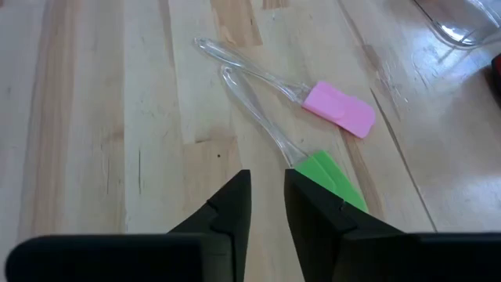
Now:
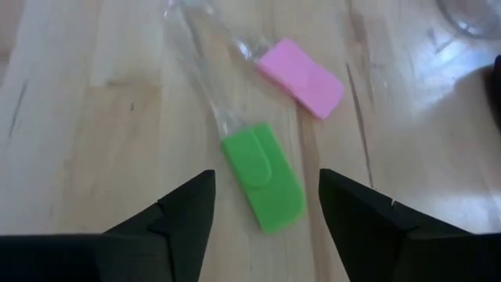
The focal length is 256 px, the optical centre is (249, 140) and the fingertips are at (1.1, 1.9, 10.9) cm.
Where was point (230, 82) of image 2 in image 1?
[286, 122]
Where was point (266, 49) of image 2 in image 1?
[308, 93]
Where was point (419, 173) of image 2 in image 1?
[450, 167]
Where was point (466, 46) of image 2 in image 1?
[464, 54]
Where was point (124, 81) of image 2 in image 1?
[208, 136]
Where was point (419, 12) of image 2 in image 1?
[417, 33]
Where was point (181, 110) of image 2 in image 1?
[255, 152]
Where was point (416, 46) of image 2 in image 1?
[422, 63]
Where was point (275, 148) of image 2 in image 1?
[335, 168]
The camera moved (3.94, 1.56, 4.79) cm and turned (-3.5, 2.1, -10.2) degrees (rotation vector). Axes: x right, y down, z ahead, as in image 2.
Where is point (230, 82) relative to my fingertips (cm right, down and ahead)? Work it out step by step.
Match in image 1: (286, 122)
Lens distortion: small
With the camera's turn undone = (286, 122) rotated by (3.5, -2.1, 10.2) degrees = (281, 112)
Parallax in x = 281 - 230 = 51 px
Pixels from centre = 281 - 249 = 32 px
Depth = (focal length · move right - pixels from centre · move ahead) / parallax = (256 · 3.94 - 32 · 4.79) / 51 = (1008.64 - 153.28) / 51 = 855.36 / 51 = 16.8 cm
Right of the camera = (x - centre x) · depth / focal length = (230 - 249) · 16.8 / 256 = -1.2 cm
Down from the camera = (y - centre y) · depth / focal length = (82 - 140) · 16.8 / 256 = -3.8 cm
From the fingertips = (right, down, depth) - fingertips = (-1.2, -3.8, 16.8) - (1.1, 1.9, 10.9) = (-2.3, -5.7, 5.9) cm
Between the fingers? no
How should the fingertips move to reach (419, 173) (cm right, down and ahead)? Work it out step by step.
Match in image 1: (450, 167)
Lens distortion: small, but the shift is too small to rely on once the turn is undone
Depth by eye ≈ 17.1 cm
Right of the camera ≈ 11.5 cm
Down from the camera ≈ 2.3 cm
From the fingertips = (right, down, depth) - fingertips = (11.5, 2.3, 17.1) - (1.1, 1.9, 10.9) = (10.4, 0.4, 6.2) cm
Between the fingers? no
